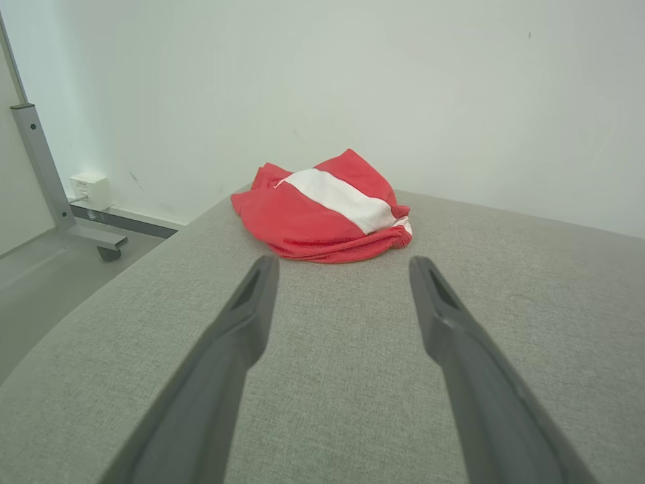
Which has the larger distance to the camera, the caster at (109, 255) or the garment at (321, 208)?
The caster, it's more distant.
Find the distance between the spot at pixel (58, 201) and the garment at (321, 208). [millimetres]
Approximately 850 millimetres.
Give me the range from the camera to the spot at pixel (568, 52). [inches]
20.9 inches from the camera.
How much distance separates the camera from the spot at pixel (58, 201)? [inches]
It's about 33.4 inches away.
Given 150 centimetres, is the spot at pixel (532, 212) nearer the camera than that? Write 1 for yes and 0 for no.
1
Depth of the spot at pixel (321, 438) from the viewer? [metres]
The camera is 0.194 metres from the spot at pixel (321, 438).
